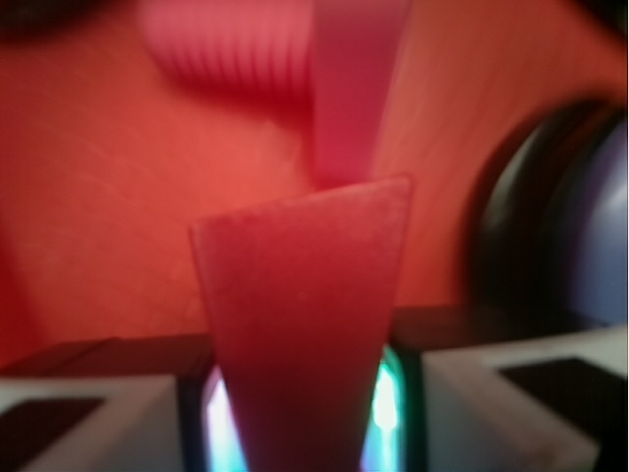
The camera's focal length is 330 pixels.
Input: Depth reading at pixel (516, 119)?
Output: 0.086 metres
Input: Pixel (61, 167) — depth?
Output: 0.088 metres
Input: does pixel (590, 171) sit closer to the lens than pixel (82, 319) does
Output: Yes
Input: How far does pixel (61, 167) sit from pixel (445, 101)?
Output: 0.109 metres
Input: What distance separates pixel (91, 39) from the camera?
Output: 0.085 metres
